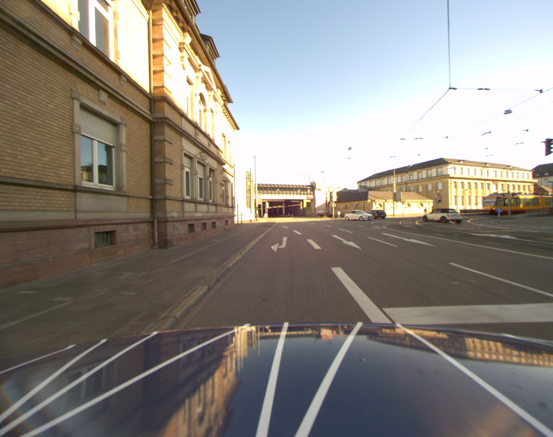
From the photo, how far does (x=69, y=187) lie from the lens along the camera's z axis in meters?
5.62

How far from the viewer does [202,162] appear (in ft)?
40.5

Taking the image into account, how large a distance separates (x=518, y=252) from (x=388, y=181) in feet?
245

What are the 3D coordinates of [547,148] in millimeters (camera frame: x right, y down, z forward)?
(18260, -4661, 13611)

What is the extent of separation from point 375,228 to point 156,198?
49.4 ft

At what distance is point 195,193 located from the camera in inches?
453

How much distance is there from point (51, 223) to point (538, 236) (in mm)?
19693

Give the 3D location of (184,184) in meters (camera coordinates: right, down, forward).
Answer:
(-4.45, -1.66, 10.80)

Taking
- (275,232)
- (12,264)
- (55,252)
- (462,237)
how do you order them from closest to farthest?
(12,264) → (55,252) → (462,237) → (275,232)

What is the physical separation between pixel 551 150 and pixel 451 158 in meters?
58.1

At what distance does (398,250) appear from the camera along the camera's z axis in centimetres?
836

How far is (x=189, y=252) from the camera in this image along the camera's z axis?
29.3 ft

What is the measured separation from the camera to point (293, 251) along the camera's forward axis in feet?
29.6

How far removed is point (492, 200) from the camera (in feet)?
115

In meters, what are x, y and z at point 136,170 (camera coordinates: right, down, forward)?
(-4.95, -1.72, 7.95)

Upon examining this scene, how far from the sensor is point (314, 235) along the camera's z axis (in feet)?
46.3

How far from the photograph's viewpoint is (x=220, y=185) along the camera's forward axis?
1569 centimetres

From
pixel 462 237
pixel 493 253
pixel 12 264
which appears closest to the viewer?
pixel 12 264

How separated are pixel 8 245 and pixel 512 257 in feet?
41.1

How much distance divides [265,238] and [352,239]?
5.26 metres

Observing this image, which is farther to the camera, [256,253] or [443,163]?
[443,163]

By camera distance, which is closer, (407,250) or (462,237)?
(407,250)

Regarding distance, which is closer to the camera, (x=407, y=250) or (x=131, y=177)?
(x=131, y=177)
